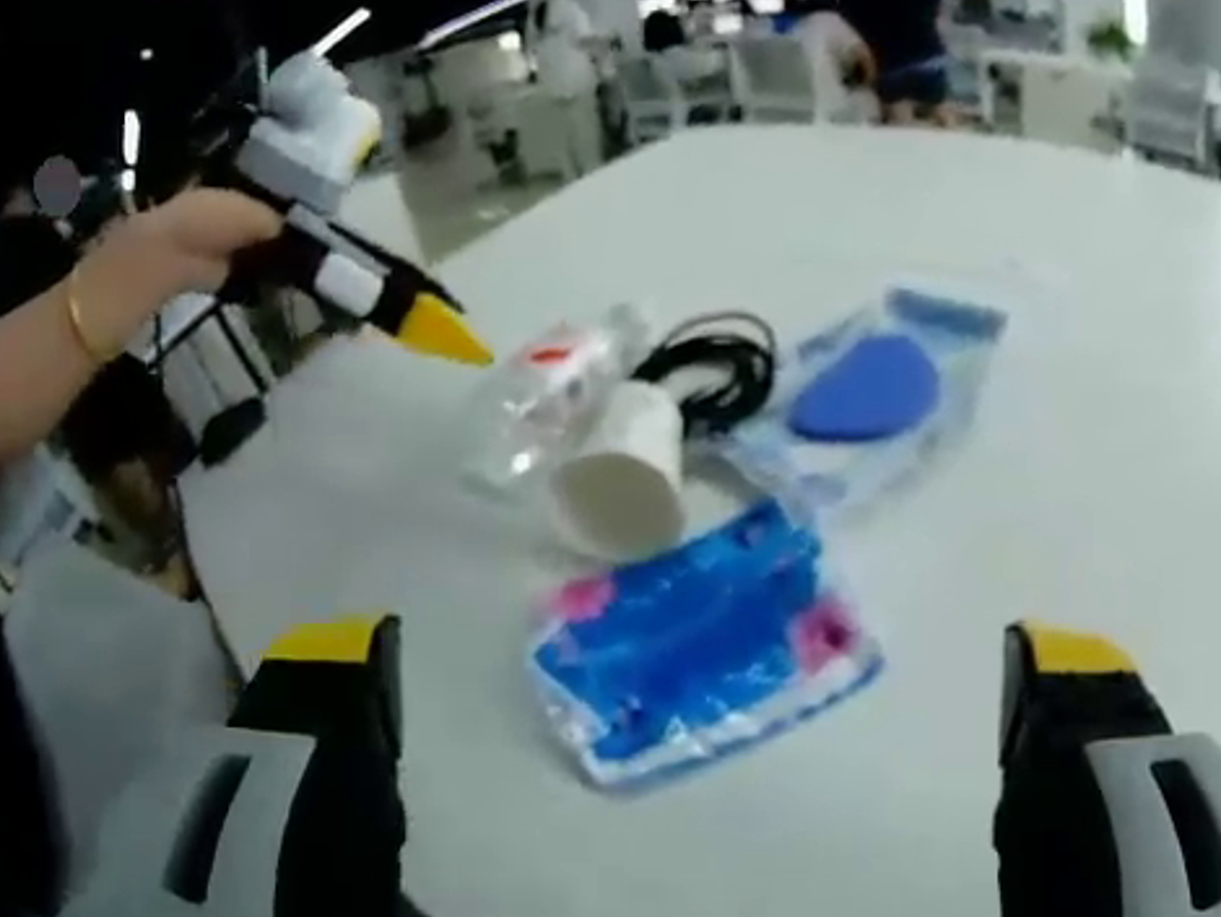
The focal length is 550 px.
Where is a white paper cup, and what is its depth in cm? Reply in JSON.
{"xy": [616, 492], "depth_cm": 25.1}
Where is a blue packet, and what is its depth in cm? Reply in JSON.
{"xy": [679, 658], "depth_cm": 20.3}
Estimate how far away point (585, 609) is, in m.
0.245
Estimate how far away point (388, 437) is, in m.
0.396
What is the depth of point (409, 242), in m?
1.932
